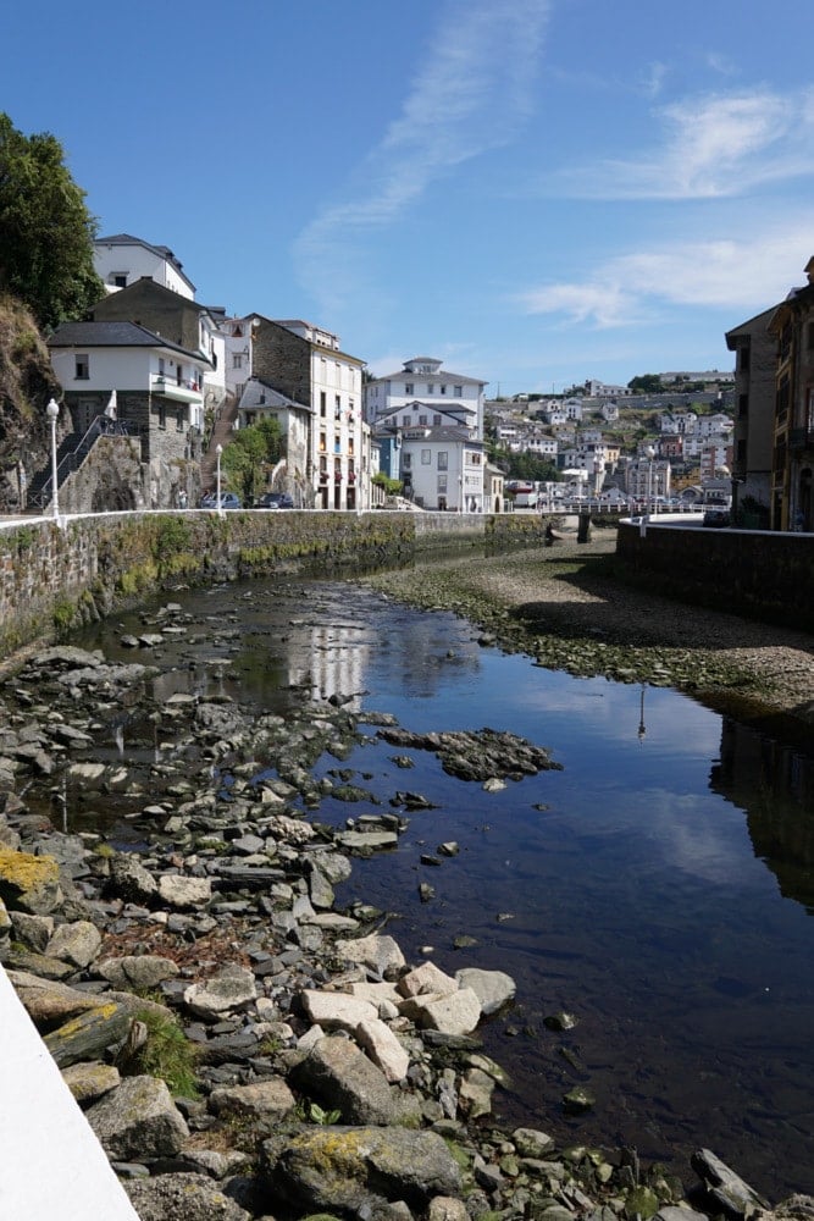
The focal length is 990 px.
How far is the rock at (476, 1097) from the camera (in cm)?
713.7
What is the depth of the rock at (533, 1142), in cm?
664.1
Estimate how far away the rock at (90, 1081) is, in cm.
555.5
